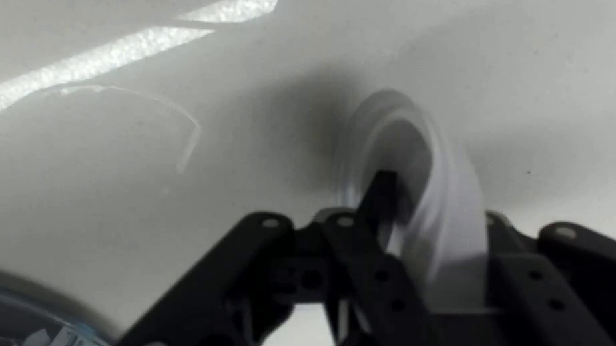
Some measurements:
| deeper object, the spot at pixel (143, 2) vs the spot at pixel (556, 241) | The spot at pixel (143, 2) |
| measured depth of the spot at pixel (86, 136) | 165 mm |
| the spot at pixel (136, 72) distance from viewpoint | 154 mm |
